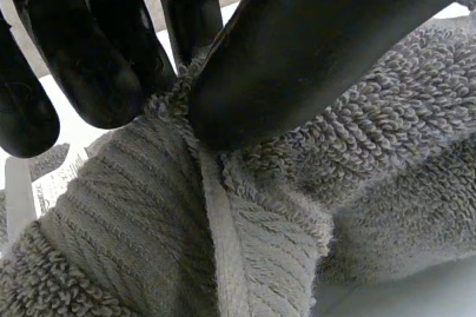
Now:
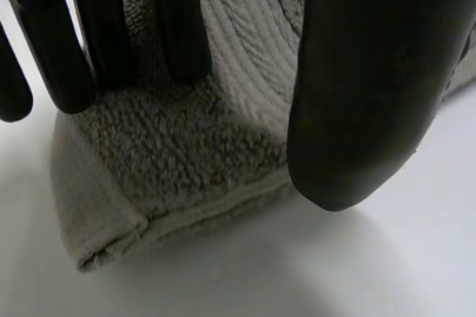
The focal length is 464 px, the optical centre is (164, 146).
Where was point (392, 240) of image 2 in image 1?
out of view
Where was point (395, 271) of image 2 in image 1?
out of view
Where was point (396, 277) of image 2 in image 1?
out of view
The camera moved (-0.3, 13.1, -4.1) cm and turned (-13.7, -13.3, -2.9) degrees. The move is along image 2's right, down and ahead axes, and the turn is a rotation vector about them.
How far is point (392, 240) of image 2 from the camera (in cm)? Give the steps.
Same point in image 1: out of view, so can't triangulate
Estimated depth ≈ 15.4 cm
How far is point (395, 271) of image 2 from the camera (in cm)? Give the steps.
Same point in image 1: out of view, so can't triangulate
Estimated depth ≈ 14.7 cm
